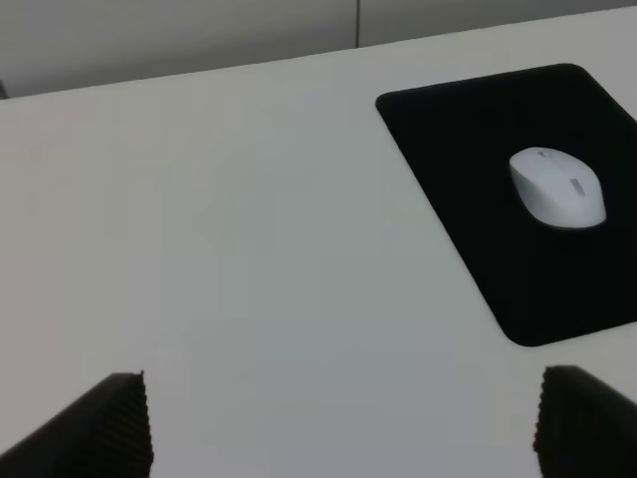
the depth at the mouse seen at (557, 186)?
About 0.497 metres
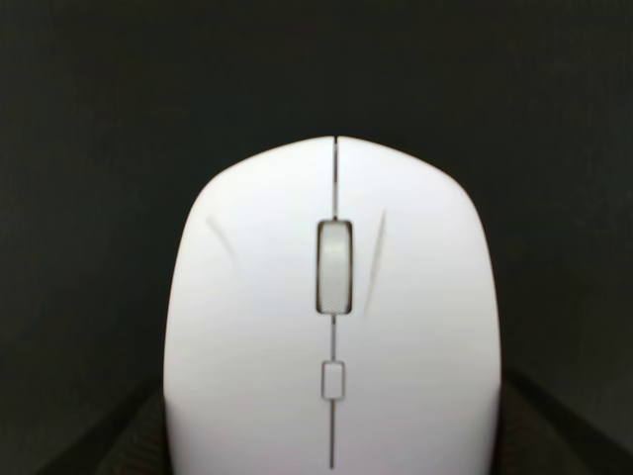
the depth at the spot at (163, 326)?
About 0.128 metres
